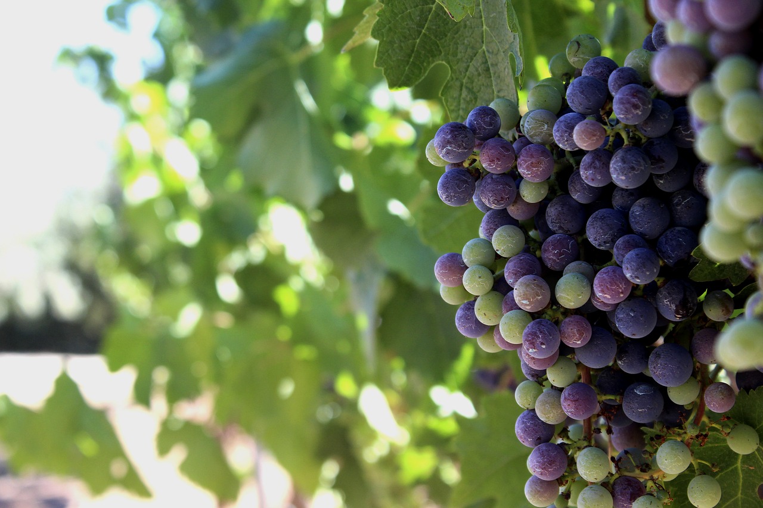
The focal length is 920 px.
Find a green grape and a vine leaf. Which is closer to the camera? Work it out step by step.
Green grape: pixel (735, 75), depth ~ 20.8 cm
Vine leaf: pixel (716, 270), depth ~ 26.5 cm
Compare the depths: 20.8 < 26.5
Closer to the camera: green grape
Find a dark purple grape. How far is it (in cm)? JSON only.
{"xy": [670, 364], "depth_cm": 26.6}
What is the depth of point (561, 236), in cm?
27.6
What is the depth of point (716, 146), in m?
0.212
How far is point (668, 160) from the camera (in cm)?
26.0
